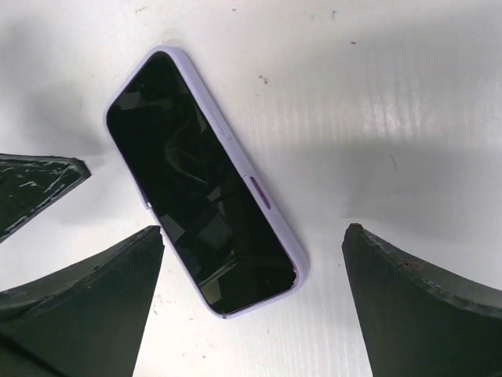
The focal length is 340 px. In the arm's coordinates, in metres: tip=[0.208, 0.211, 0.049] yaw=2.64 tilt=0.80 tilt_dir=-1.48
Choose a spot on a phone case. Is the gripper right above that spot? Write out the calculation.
Phone case: pixel (292, 247)
Where the gripper would land: (288, 210)
Error right in the picture ≈ 0.006 m
Error up in the picture ≈ -0.017 m
Picture right, in the arm's axes = (cos(yaw), sin(yaw)) = (cos(2.64), sin(2.64)) = (-0.877, 0.481)
Picture up, in the arm's axes = (-sin(yaw), cos(yaw)) = (-0.481, -0.877)
Move = error right · picture right + error up · picture up = 0.006 · (-0.877, 0.481) + (-0.017) · (-0.481, -0.877) = (0.003, 0.018) m
Goal = tip + move = (0.208, 0.211) + (0.003, 0.018) = (0.211, 0.229) m
Distance to move = √(0.003² + 0.018²) = 0.018 m
Lined up (within 0.02 m)? 0.018 < 0.02, so yes
